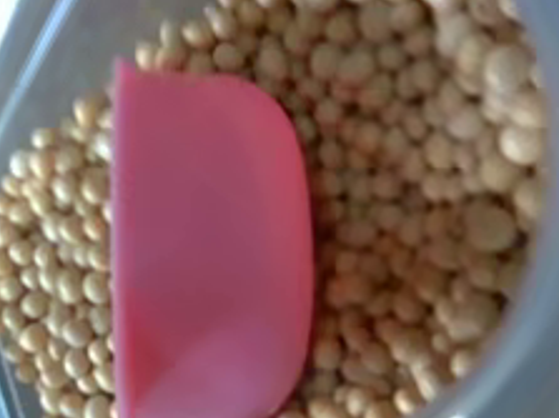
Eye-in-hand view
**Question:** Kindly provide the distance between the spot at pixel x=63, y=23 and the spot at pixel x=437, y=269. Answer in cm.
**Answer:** 8.6 cm or so.

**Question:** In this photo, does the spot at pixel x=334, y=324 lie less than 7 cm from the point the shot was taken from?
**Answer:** no

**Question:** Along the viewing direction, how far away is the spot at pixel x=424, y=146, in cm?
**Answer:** The depth is 14.3 cm.

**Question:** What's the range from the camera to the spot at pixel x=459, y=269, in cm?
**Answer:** Maybe 13.5 cm.

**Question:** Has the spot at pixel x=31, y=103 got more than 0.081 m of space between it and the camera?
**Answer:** yes

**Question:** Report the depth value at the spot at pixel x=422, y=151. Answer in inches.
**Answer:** Somewhere near 5.6 in.

